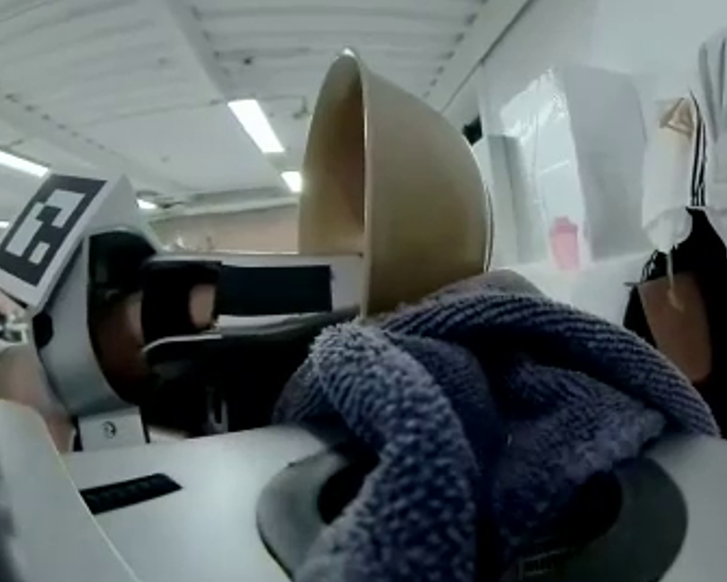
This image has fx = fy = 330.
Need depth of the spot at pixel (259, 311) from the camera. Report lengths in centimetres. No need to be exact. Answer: 12
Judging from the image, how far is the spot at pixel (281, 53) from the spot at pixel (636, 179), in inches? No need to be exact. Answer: 91
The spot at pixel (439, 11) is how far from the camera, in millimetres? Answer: 1544
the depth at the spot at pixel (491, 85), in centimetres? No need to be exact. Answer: 174
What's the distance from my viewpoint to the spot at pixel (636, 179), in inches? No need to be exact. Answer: 30
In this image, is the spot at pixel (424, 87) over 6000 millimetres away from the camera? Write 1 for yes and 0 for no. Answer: 0
